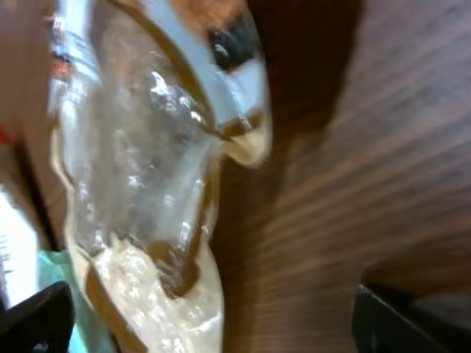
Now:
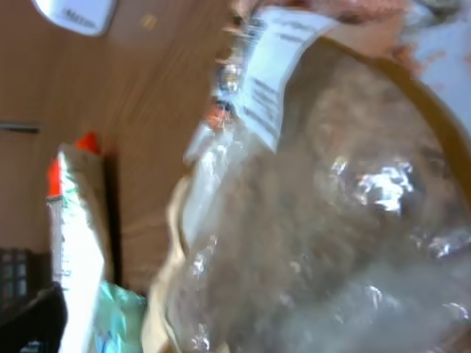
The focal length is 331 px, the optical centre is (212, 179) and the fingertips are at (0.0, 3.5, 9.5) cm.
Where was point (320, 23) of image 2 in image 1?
out of view
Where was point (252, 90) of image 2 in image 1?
[73, 42]
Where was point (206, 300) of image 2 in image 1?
[96, 213]
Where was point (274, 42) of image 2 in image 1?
out of view
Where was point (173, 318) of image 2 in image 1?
[79, 238]
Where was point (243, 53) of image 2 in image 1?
[60, 9]
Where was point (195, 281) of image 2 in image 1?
[84, 203]
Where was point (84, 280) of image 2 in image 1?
[24, 257]
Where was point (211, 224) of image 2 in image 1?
[82, 156]
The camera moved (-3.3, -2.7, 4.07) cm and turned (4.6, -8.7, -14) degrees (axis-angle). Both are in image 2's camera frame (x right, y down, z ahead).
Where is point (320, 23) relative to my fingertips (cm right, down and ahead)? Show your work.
Same point in image 1: out of view, so can't triangulate
Estimated depth ~ 8.3 cm
Right of the camera = (x - centre x) * depth / focal length = (320 - 212) * 8.3 / 331 = 2.7 cm
Down from the camera = (y - centre y) * depth / focal length = (23 - 179) * 8.3 / 331 = -3.9 cm
From the fingertips = (right, down, depth) - fingertips = (2.7, -3.9, 8.3) - (0.0, 3.5, 9.5) = (2.7, -7.4, -1.2) cm
Would the fingertips close on that exact spot? no
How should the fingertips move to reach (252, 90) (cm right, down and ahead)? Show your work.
Same point in image 1: (73, 42)
Lens distortion: small
With the camera's turn undone = (73, 42) rotated by (-4.6, 8.7, 14) degrees = (163, 56)
Parallax in x = 163 - 252 = -89 px
Pixels from centre = 163 - 212 = -49 px
Depth = (focal length * move right - pixels from centre * move ahead) / parallax = (331 * (-3.3) - (-49) * 4.07) / (-89) = (-1092.3 - (-199.43)) / (-89) = -892.87 / (-89) = 10.0 cm
Right of the camera = (x - centre x) * depth / focal length = (252 - 212) * 10.0 / 331 = 1.2 cm
Down from the camera = (y - centre y) * depth / focal length = (90 - 179) * 10.0 / 331 = -2.7 cm
From the fingertips = (right, down, depth) - fingertips = (1.2, -2.7, 10.0) - (0.0, 3.5, 9.5) = (1.2, -6.2, 0.5) cm
Would the fingertips close on that exact spot? no
